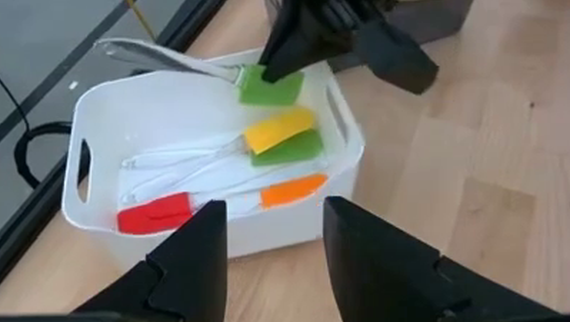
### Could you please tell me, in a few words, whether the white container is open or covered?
Open at the top

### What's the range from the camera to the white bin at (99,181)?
Around 364 mm.

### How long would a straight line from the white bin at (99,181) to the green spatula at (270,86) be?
Around 159 mm.

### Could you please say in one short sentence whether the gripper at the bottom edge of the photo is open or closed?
The gripper at the bottom edge is open.

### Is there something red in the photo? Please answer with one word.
Yes

